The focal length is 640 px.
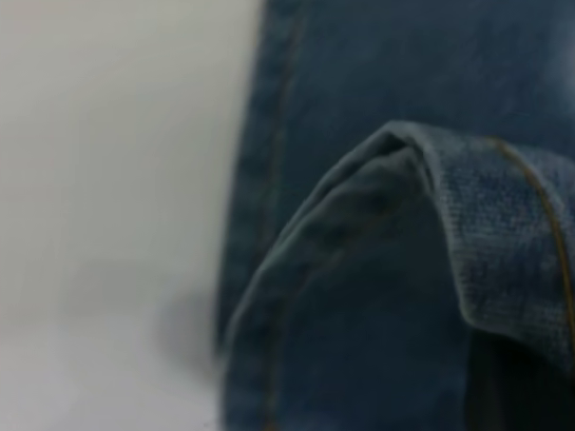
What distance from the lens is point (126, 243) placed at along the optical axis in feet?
0.68

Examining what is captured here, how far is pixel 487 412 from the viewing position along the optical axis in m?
0.11

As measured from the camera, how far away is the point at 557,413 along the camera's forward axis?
0.308ft

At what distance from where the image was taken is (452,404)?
186mm
